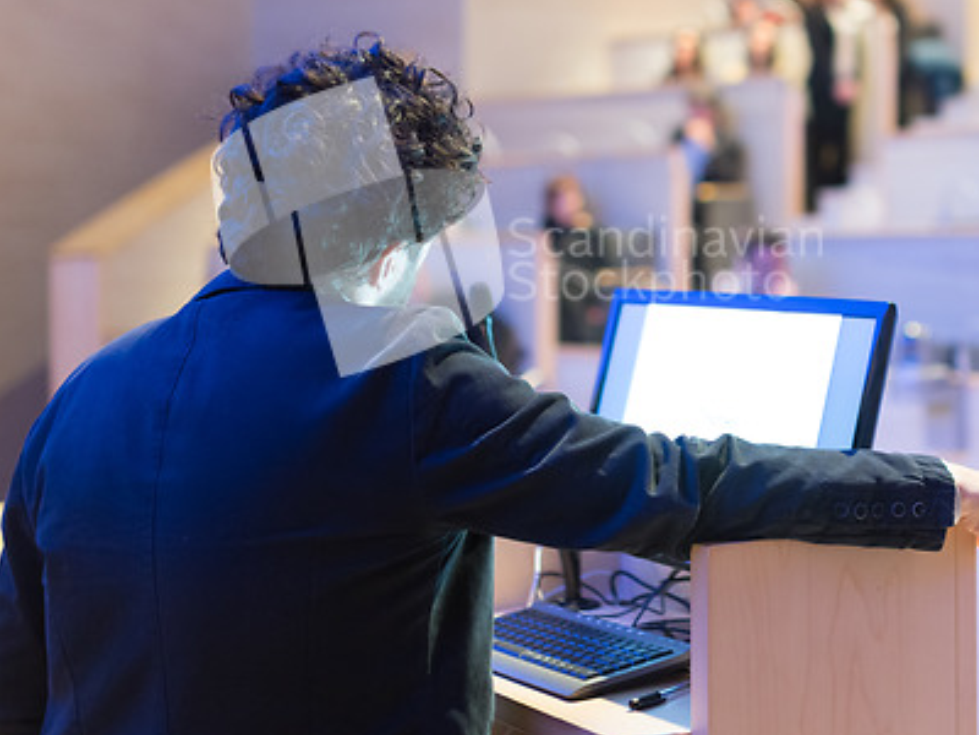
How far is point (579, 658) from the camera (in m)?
1.612
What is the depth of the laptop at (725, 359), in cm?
167.3
